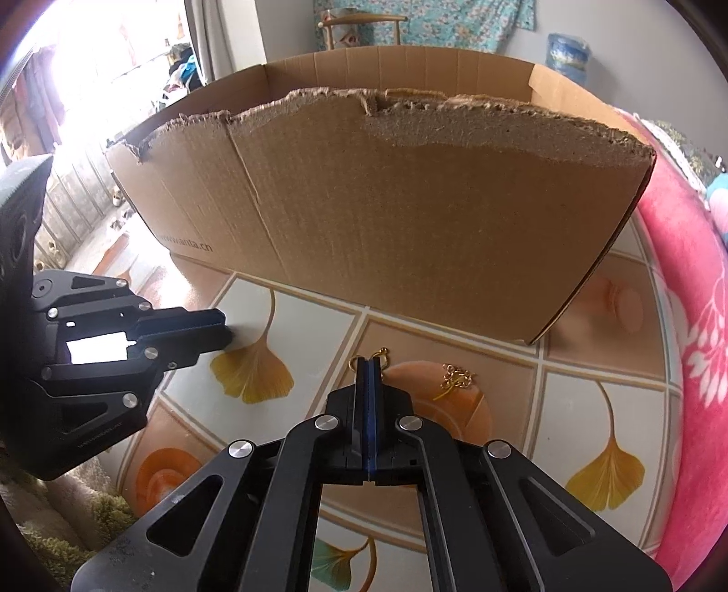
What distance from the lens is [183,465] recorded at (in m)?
0.100

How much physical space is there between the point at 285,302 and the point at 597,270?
0.200m

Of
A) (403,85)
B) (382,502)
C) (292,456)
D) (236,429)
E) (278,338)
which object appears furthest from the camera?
(403,85)

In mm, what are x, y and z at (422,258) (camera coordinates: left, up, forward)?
(-19, 15, 102)

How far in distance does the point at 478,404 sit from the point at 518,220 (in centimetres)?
8.1

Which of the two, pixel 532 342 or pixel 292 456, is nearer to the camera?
pixel 292 456

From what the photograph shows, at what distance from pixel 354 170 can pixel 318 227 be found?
34mm

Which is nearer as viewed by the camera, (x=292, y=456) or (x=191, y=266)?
(x=292, y=456)

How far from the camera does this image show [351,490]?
0.096m

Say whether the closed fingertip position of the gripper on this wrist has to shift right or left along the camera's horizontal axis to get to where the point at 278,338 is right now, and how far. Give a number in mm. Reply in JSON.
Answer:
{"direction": "left", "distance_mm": 51}

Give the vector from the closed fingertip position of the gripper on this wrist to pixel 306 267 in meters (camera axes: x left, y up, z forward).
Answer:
(0.034, 0.052, 0.006)

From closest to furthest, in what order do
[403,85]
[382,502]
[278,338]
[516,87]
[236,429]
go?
[382,502]
[236,429]
[278,338]
[516,87]
[403,85]

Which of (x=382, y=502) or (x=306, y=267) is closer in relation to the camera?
(x=382, y=502)

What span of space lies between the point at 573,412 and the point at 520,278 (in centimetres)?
7.6

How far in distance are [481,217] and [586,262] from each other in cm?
4.1

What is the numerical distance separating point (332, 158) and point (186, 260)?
0.173m

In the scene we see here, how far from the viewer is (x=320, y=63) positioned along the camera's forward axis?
20.9 cm

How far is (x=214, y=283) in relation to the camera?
16.7cm

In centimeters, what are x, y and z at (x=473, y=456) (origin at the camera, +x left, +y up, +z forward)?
(-3.0, -4.6, 6.9)

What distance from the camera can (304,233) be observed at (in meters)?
0.113

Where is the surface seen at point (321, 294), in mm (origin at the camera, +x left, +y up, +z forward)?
(28, 3, 153)

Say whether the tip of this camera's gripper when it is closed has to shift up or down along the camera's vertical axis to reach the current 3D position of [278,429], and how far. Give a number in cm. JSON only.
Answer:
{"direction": "down", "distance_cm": 2.3}

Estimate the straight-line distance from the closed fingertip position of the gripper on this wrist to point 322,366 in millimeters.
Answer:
25

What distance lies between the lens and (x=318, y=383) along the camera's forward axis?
125mm

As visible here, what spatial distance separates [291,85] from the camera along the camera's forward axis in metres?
0.236

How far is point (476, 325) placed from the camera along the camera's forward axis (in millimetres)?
125

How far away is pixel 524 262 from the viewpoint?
0.085 metres
